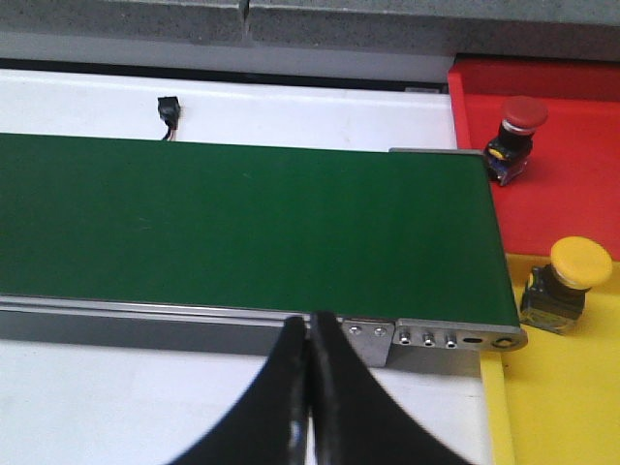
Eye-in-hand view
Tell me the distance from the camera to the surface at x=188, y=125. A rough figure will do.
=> about 512 mm
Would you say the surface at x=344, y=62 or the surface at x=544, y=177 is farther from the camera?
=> the surface at x=344, y=62
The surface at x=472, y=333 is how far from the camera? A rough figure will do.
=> about 293 mm
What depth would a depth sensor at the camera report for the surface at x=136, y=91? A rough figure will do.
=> about 546 mm
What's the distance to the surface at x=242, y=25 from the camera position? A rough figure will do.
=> about 487 mm
